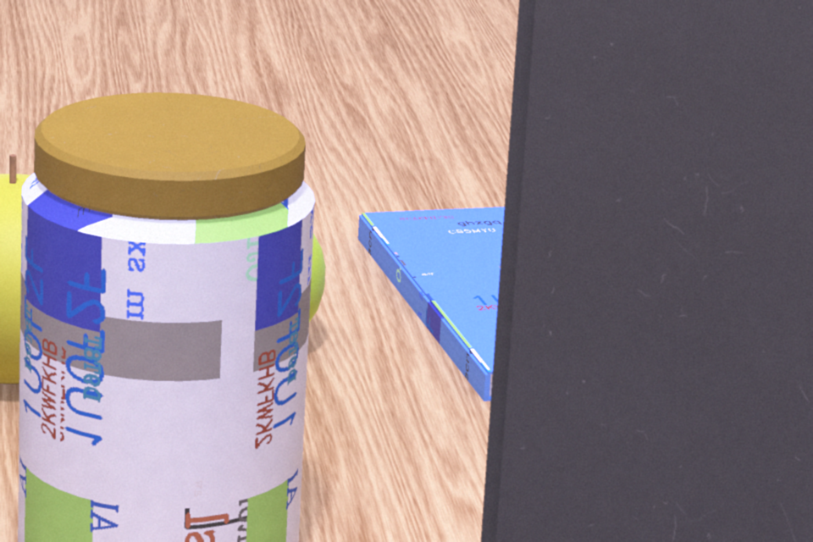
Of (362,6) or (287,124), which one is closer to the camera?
(287,124)

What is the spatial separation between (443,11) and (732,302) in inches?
40.05

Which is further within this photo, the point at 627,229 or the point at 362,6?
the point at 362,6

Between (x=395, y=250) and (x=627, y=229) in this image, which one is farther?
(x=395, y=250)

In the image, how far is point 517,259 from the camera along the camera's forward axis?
1.848 ft

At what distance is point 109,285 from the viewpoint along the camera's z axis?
0.863 metres

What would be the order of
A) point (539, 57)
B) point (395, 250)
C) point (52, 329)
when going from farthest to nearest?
point (395, 250)
point (52, 329)
point (539, 57)

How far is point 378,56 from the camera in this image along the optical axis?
147.9cm

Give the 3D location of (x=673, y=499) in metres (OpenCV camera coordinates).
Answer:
(0.052, 0.044, 0.574)

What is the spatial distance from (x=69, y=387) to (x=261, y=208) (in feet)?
0.258

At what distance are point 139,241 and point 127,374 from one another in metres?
0.042

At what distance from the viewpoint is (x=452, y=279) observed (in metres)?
1.155

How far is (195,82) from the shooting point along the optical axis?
1420mm

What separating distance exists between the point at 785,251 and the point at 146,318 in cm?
34.4

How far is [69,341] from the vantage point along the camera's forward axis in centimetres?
87.6

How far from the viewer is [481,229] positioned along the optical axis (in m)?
1.211

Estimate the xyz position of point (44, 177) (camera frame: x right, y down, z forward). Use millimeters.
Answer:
(-107, -28, 875)

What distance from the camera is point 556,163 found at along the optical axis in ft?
1.823

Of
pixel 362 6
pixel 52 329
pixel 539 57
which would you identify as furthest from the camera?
pixel 362 6

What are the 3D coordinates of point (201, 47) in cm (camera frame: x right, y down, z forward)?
(-10.2, -11.1, 147.7)

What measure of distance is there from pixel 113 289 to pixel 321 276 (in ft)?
0.772

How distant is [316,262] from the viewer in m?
1.089

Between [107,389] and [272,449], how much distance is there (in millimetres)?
56
